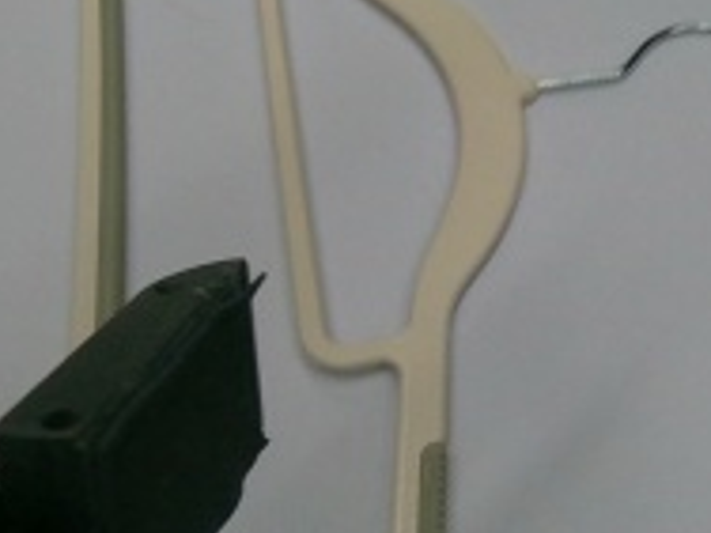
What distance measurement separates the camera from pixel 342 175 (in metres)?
0.231

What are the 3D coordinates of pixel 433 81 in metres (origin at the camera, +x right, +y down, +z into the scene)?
(0.024, -0.055, 0.244)

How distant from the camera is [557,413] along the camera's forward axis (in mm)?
186

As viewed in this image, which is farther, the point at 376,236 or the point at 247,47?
the point at 247,47

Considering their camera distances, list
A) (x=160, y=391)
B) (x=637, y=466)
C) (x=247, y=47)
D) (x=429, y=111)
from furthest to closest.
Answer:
(x=247, y=47)
(x=429, y=111)
(x=637, y=466)
(x=160, y=391)

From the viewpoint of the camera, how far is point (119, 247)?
8.94 inches

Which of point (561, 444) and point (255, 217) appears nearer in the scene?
point (561, 444)

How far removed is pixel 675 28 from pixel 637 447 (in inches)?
5.41

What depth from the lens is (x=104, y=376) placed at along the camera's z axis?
0.076m

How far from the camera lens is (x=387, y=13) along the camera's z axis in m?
0.261

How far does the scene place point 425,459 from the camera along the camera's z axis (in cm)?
18.3

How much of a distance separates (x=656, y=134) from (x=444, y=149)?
0.061m

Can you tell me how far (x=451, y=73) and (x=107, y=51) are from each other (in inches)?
4.19

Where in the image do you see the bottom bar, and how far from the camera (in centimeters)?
(100, 92), 25.7 centimeters

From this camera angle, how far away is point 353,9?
26.5 centimetres

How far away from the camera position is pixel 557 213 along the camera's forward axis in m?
0.215

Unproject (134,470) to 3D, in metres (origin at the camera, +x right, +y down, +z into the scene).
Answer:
(-0.018, 0.017, 0.072)

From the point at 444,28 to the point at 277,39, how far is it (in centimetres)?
5.1
